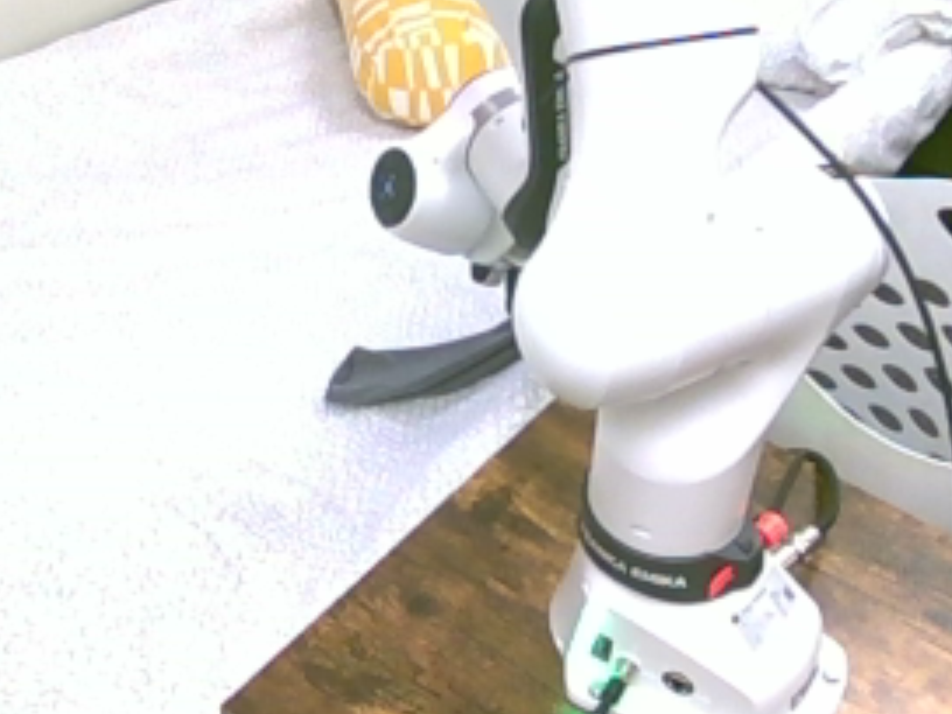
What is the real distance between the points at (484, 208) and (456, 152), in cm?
6.3
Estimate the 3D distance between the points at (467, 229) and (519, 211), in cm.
9.4
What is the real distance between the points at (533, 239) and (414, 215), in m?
0.108
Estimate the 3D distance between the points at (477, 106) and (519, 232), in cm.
12.0
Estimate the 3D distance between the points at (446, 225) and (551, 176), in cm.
13.3
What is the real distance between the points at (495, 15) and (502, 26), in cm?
0.9
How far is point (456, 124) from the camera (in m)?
1.169
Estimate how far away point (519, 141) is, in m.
1.132
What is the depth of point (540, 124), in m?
1.051
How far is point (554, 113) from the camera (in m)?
1.046
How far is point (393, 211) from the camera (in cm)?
117.5
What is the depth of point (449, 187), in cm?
117.6
